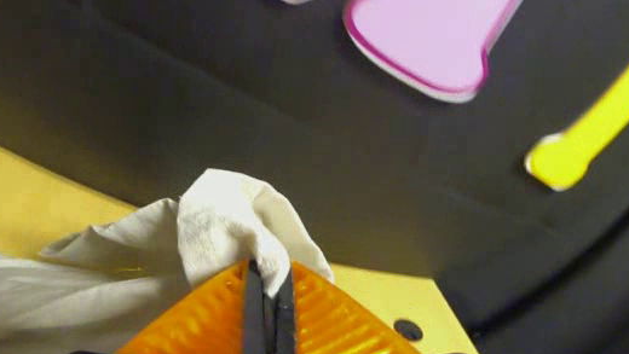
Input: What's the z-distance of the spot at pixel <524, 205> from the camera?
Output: About 46.8 centimeters.
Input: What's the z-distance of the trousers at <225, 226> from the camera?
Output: About 14.6 centimeters.
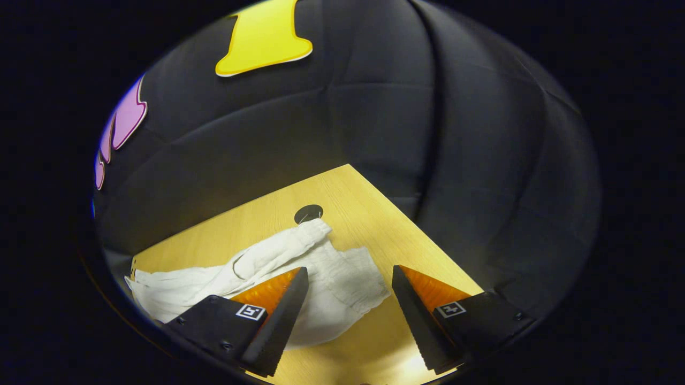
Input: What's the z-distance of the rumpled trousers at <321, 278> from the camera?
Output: About 17.0 centimeters.
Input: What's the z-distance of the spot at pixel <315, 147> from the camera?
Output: About 33.5 centimeters.
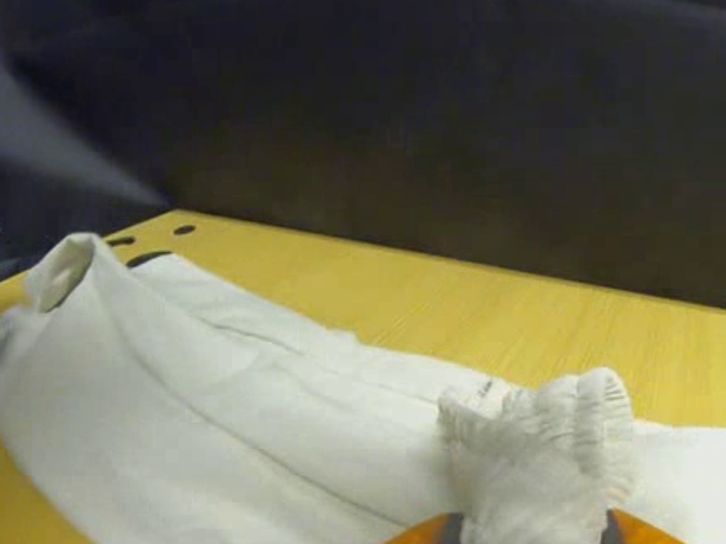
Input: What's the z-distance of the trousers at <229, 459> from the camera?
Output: About 25.2 centimeters.
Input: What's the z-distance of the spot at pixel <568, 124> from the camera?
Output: About 32.3 centimeters.
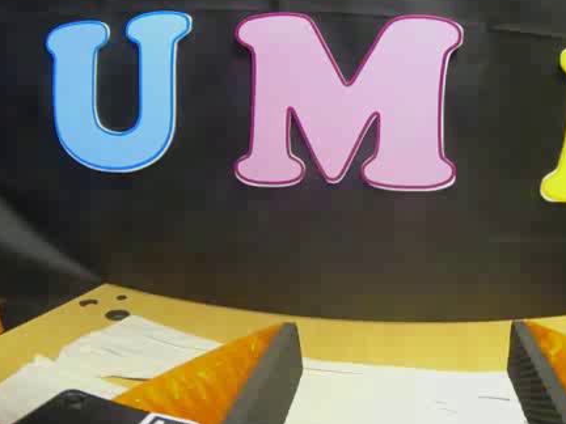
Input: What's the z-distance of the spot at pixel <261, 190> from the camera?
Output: About 68.2 centimeters.
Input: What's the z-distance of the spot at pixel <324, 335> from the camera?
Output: About 72.6 centimeters.
